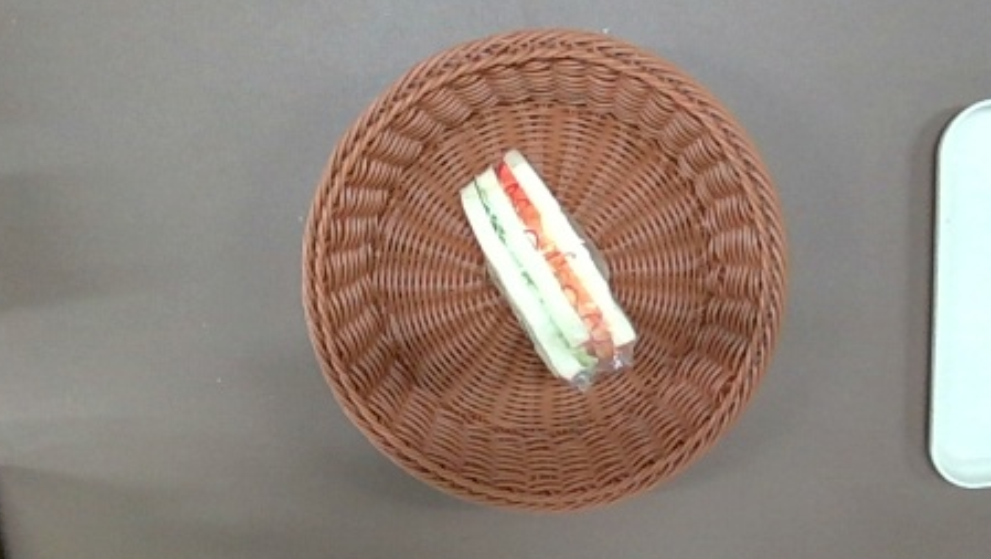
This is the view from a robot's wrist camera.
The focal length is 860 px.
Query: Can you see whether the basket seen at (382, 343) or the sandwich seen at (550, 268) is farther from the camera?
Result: the basket
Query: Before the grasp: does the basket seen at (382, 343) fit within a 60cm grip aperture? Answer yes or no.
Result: yes
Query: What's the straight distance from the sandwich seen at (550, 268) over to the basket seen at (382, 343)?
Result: roughly 14.7cm
